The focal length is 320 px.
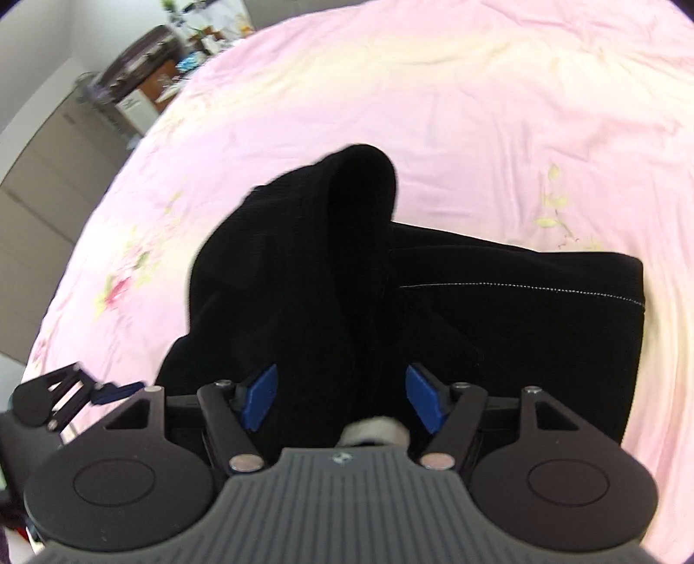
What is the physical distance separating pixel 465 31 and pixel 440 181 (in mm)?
432

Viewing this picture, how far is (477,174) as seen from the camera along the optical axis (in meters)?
0.29

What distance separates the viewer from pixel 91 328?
44.4cm

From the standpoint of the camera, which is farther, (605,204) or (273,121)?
(273,121)

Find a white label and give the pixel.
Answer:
(372, 427)

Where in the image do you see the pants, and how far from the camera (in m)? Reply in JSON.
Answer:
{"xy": [498, 313], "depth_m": 0.198}

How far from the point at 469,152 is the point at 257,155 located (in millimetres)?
314

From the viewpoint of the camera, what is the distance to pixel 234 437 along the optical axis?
0.215 feet

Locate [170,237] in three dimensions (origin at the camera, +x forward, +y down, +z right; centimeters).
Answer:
(44.9, -9.2, -28.3)

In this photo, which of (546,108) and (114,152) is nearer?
(546,108)

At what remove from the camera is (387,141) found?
36.1 cm

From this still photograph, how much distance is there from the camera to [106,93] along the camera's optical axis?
1802 millimetres

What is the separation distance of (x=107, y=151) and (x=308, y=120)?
4233 mm

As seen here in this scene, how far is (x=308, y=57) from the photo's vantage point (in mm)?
594

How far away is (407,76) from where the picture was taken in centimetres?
42.0

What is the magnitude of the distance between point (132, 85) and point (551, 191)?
2.72m

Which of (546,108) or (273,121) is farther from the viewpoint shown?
(273,121)

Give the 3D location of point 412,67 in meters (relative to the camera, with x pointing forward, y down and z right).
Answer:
(0.429, -0.374, 0.101)

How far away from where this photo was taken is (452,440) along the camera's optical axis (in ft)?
0.21
